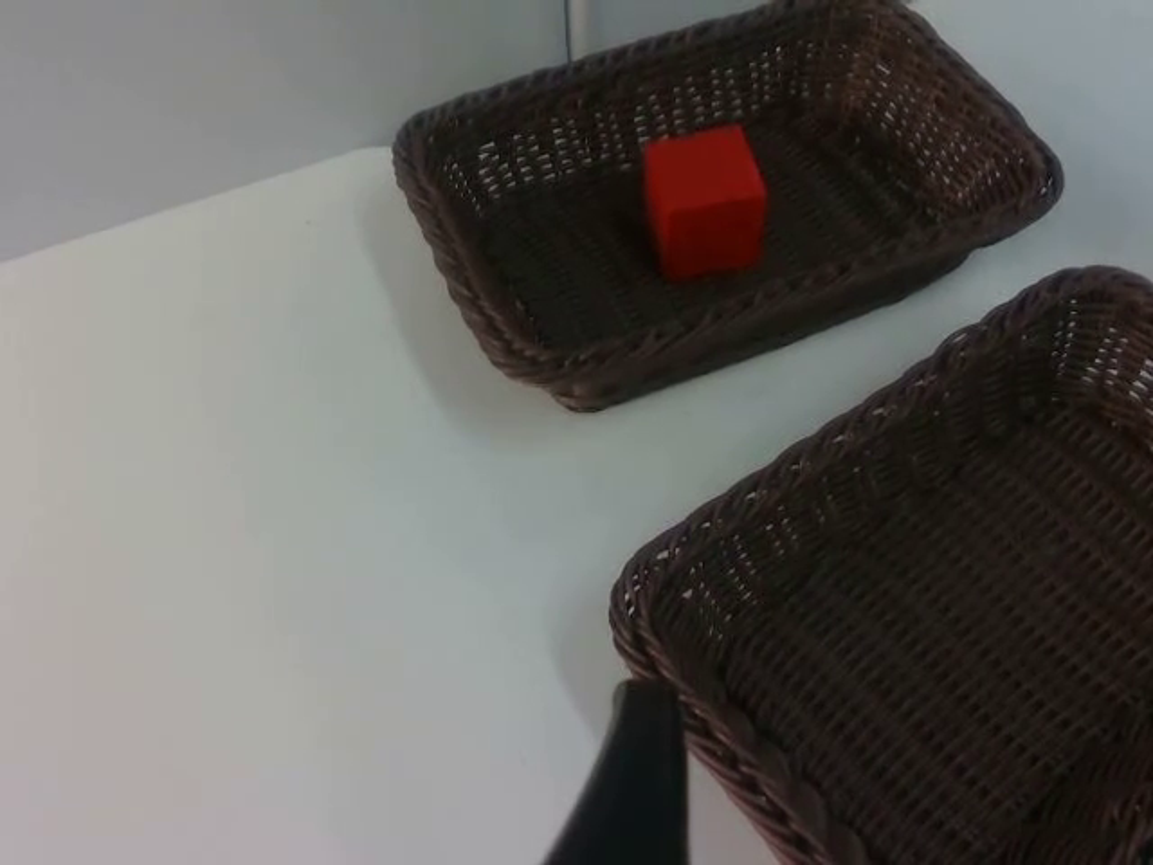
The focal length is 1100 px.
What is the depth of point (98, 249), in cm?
61.7
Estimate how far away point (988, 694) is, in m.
0.45
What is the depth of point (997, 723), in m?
0.44
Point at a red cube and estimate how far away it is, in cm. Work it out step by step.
Location: (707, 193)
Edges: (693, 134), (721, 270)
Apparent size = √((721 - 693)² + (270 - 134)²) = 139 px
Physical size ≈ 6.8 cm
Distance = focal length × physical size / apparent size = 1100 × 6.8 / 139 = 53.8 cm
